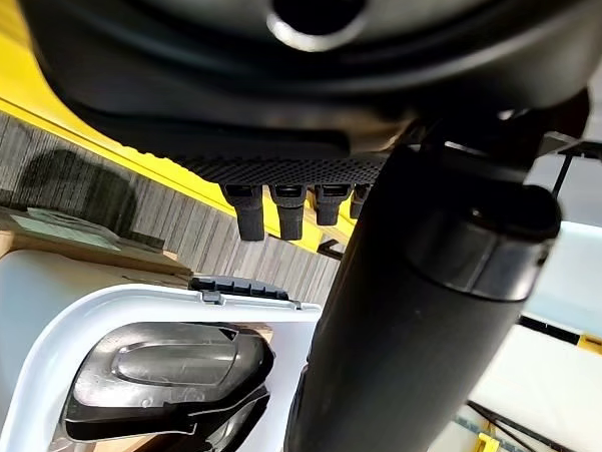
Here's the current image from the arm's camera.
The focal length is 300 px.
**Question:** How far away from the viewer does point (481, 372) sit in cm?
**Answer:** The range from the camera to point (481, 372) is 6.8 cm.

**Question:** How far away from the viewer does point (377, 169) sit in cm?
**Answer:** The range from the camera to point (377, 169) is 8.9 cm.

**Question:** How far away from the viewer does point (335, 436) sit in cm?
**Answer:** The range from the camera to point (335, 436) is 8.1 cm.

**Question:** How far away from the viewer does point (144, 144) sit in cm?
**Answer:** The range from the camera to point (144, 144) is 6.4 cm.

